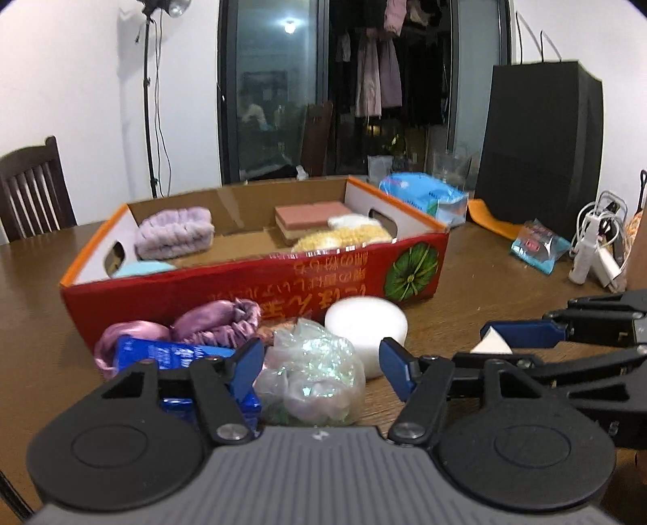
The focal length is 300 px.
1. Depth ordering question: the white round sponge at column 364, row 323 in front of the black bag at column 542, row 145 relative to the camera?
yes
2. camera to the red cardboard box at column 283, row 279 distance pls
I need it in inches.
8.3 inches
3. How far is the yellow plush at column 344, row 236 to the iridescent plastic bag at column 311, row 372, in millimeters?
154 millimeters
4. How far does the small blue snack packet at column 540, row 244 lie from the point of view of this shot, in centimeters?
34.8 centimeters
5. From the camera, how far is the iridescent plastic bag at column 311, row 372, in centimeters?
14.3 centimeters
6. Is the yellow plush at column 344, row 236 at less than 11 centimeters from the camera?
no
